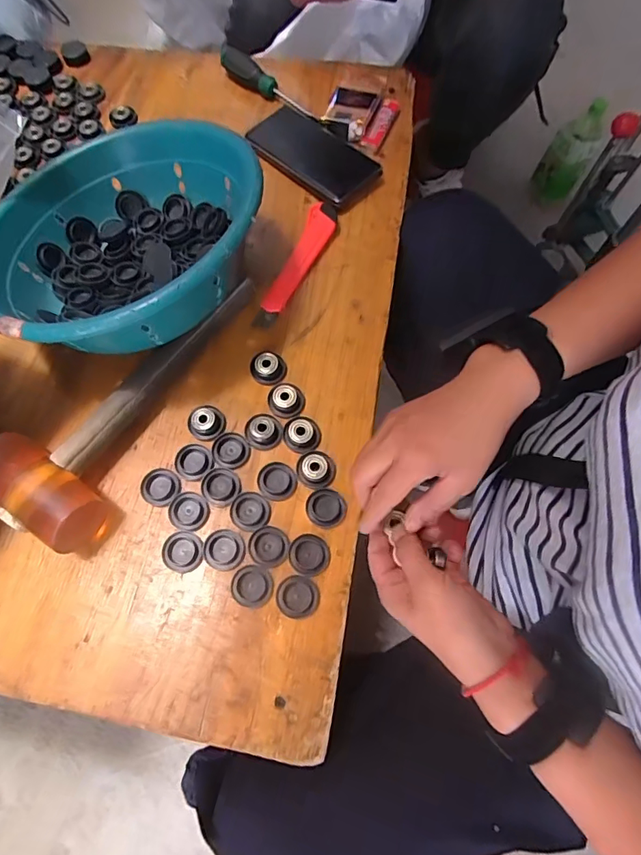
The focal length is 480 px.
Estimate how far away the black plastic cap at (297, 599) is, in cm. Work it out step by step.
Opposite edges: (297, 574), (297, 619)
Physical size ≈ 3.5 cm
Size in the image = 619 - 574 = 45 px
Distance = focal length · physical size / size in the image = 480 · 3.5 / 45 = 37.3 cm
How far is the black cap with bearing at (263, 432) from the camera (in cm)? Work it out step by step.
Opposite edges: (245, 432), (281, 432)
Physical size ≈ 3.3 cm
Size in the image = 281 - 245 = 36 px
Distance = focal length · physical size / size in the image = 480 · 3.3 / 36 = 44.0 cm
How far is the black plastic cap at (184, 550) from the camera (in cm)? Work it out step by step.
Opposite edges: (181, 532), (181, 573)
Physical size ≈ 3.5 cm
Size in the image = 573 - 532 = 41 px
Distance = focal length · physical size / size in the image = 480 · 3.5 / 41 = 41.0 cm
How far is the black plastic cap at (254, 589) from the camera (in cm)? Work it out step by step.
Opposite edges: (251, 564), (251, 608)
Physical size ≈ 3.5 cm
Size in the image = 608 - 564 = 44 px
Distance = focal length · physical size / size in the image = 480 · 3.5 / 44 = 38.2 cm
